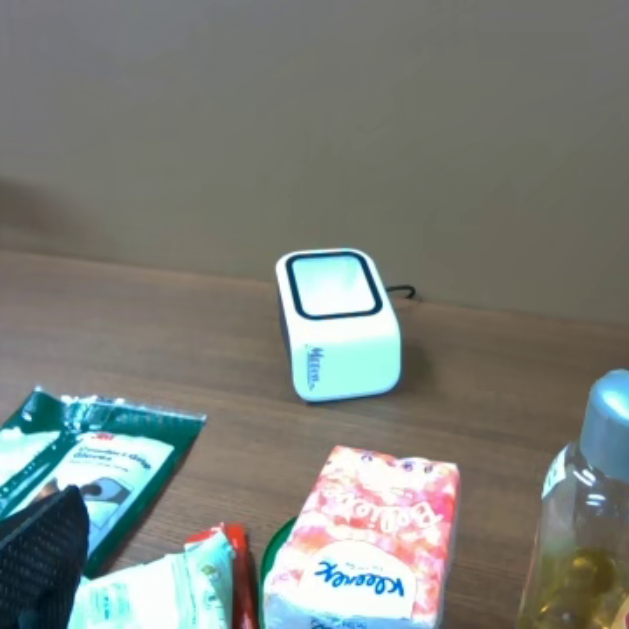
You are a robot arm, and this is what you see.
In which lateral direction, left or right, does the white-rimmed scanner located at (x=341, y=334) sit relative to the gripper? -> Left
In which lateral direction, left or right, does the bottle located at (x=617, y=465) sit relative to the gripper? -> Right
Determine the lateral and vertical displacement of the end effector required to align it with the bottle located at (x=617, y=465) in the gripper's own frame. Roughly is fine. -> Right 8 centimetres; down 5 centimetres
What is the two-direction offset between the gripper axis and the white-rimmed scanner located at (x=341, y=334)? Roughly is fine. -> Left 2 centimetres; down 13 centimetres
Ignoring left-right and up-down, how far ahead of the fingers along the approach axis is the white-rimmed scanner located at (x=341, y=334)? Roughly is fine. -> ~32 centimetres
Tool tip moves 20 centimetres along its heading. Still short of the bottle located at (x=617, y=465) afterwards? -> Nope
